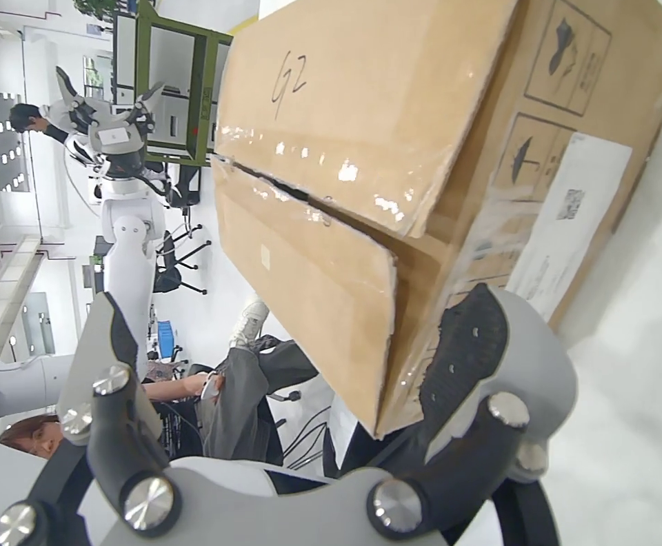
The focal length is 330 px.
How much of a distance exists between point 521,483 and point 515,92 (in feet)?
0.396

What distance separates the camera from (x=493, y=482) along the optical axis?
6.6 cm

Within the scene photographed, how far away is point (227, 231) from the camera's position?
377 mm

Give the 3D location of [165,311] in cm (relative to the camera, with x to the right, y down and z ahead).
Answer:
(-238.6, 56.1, 446.7)

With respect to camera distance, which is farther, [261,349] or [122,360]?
[261,349]

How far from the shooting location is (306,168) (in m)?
0.213

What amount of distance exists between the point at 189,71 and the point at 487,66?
2.106m

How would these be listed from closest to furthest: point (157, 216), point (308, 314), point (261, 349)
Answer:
1. point (308, 314)
2. point (157, 216)
3. point (261, 349)

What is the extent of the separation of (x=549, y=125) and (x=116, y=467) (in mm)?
180

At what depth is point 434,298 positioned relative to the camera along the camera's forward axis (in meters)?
0.150

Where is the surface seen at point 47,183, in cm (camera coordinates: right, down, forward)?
(-447.5, -142.3, 457.9)

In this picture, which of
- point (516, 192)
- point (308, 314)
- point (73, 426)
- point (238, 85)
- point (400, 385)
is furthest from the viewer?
point (238, 85)

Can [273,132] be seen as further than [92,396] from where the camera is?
Yes

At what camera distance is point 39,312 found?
14.780ft

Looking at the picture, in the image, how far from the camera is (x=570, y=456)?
9.91 inches

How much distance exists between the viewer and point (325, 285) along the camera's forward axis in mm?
213

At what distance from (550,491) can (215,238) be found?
9.832 feet

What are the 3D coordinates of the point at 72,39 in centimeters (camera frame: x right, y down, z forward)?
(-396.7, -364.2, 443.3)

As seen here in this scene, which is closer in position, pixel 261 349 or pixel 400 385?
pixel 400 385

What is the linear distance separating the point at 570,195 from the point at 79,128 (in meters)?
0.621

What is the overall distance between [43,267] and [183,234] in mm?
3059

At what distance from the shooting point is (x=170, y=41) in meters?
1.602

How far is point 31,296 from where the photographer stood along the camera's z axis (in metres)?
4.439
